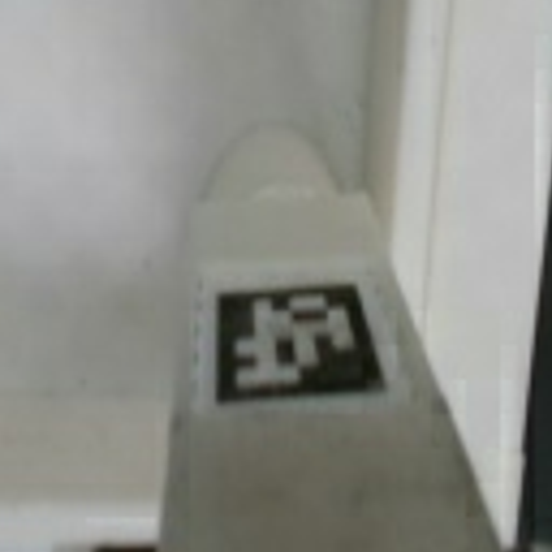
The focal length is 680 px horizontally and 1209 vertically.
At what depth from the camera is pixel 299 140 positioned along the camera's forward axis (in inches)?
5.46

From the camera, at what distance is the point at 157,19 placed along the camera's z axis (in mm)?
134

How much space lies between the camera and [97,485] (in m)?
0.127

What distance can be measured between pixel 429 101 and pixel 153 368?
2.67 inches

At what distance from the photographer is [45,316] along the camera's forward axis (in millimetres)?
143

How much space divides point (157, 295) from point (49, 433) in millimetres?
27

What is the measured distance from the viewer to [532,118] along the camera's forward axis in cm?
11.7

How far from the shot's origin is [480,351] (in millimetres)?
125

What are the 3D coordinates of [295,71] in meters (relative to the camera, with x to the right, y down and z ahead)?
(0.004, -0.024, 0.138)

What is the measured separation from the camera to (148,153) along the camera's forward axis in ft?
0.455

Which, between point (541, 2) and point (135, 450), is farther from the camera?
point (135, 450)

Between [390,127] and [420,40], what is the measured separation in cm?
1.2

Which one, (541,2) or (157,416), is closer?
(541,2)

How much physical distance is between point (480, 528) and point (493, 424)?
0.069 meters

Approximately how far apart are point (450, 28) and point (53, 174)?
79 mm

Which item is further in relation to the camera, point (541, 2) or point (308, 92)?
point (308, 92)

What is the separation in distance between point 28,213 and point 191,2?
0.042 m

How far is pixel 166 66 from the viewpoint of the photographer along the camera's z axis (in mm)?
136

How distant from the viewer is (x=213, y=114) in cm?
13.8

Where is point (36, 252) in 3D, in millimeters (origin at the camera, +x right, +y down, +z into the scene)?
(-50, -3, 141)

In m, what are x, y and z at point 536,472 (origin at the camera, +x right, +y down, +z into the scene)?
(0.062, 0.026, 0.164)
